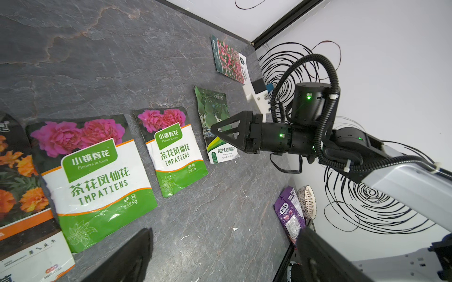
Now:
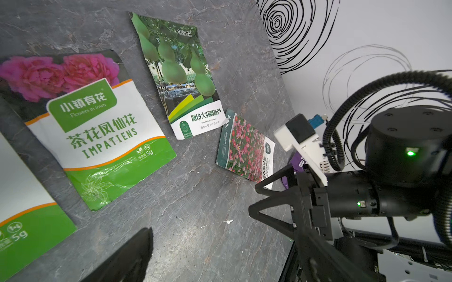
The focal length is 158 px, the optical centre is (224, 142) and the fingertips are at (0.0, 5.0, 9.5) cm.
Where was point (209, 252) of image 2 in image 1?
[220, 247]
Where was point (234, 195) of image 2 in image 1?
[239, 210]
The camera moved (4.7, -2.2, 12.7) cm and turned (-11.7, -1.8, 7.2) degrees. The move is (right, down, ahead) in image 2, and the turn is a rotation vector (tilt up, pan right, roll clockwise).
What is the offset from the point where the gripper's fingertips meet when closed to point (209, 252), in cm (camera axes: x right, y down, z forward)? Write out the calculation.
Match in image 1: (220, 247)
Lens distortion: small
With the camera's turn undone = (220, 247) rotated by (11.7, 1.8, -7.2) degrees = (235, 205)
Parallax in y = 205 - 252 = -47 px
Pixels from centre = 205 - 142 = 63 px
Depth = (focal length * move down - pixels from centre * move ahead) / parallax = (158 * (-2.2) - 63 * 12.7) / (-47) = (-347.6 - 800.1) / (-47) = -1147.7 / (-47) = 24.4 cm
Right of the camera: about -2.3 cm
Down from the camera: about 15.9 cm
Offset = (right, down, depth) - fingertips = (-2.3, 15.9, 24.4) - (0.0, 5.0, 9.5) = (-2.3, 10.9, 14.9) cm
Would the fingertips close on that exact spot? no
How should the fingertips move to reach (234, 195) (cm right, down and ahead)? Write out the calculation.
Match in image 1: (239, 210)
Lens distortion: small, but non-square pixels can throw off triangulation
Estimated depth: about 29.2 cm
Right of the camera: about 1.9 cm
Down from the camera: about 9.1 cm
Offset = (right, down, depth) - fingertips = (1.9, 9.1, 29.2) - (0.0, 5.0, 9.5) = (1.9, 4.1, 19.7) cm
Would the fingertips close on that exact spot? no
